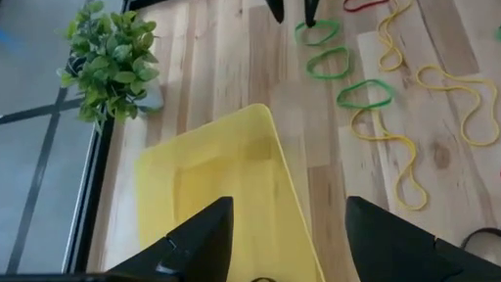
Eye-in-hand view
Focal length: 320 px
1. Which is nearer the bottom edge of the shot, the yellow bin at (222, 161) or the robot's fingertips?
the robot's fingertips
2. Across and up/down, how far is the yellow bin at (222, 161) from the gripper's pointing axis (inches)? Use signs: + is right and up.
(-2.9, -3.9)
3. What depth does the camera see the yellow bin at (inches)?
17.3
